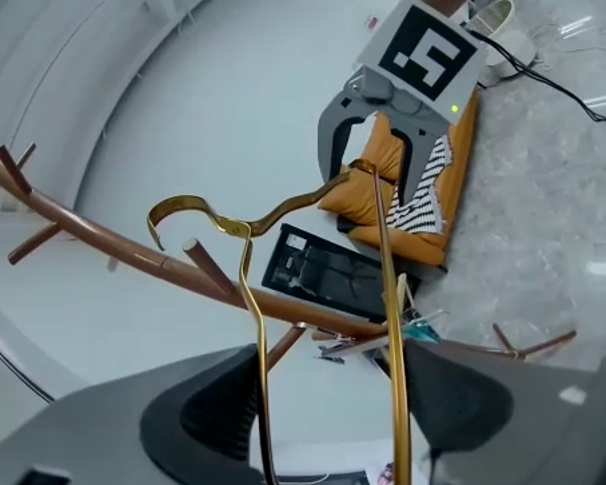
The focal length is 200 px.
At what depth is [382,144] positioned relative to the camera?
4.569 ft

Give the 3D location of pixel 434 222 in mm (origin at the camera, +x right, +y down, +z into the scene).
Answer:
(714, -113, 963)

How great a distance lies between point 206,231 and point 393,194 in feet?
4.608

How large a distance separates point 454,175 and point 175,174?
73.93 inches

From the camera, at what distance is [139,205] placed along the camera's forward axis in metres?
1.321

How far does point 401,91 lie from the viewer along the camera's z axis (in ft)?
0.437

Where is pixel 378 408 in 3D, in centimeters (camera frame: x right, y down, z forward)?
(37.7, 88.0, 83.5)

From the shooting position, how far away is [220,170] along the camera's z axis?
4.608 ft

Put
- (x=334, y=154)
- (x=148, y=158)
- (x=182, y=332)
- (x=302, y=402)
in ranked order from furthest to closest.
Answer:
(x=148, y=158) > (x=182, y=332) > (x=302, y=402) > (x=334, y=154)

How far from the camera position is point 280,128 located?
1.447 meters

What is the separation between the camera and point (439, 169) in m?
1.002

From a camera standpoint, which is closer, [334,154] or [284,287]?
[334,154]

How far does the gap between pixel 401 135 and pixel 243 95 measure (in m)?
1.700

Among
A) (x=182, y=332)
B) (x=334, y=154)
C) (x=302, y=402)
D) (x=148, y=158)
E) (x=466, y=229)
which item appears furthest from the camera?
(x=148, y=158)

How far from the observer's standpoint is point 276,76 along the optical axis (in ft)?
4.612

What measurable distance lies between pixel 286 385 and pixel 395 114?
41.81 inches

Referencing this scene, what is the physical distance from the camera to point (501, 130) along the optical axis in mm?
908

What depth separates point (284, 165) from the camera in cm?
147.1

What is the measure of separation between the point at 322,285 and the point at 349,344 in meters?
0.897

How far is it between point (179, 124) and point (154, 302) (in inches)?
50.11

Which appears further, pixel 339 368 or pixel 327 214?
pixel 327 214

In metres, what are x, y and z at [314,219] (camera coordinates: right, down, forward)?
(0.085, -0.174, 1.528)

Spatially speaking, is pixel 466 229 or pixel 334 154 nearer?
pixel 334 154
